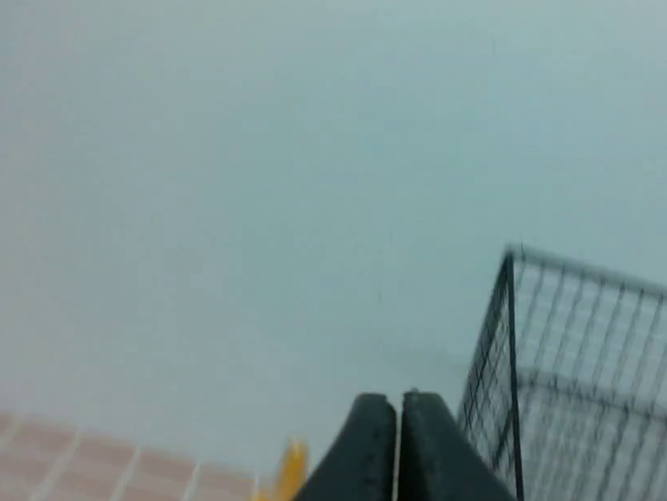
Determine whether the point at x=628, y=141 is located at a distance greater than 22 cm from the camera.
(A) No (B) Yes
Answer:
B
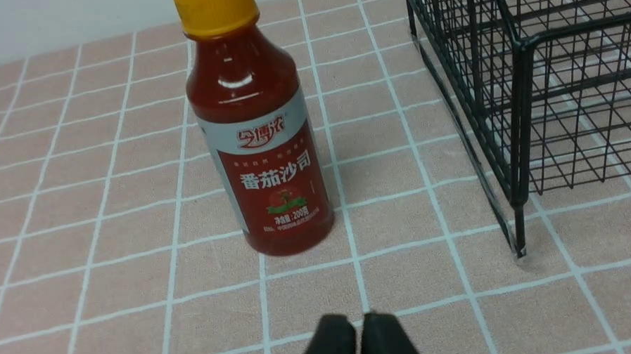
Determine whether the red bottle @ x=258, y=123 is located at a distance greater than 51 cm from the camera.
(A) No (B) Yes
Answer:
A
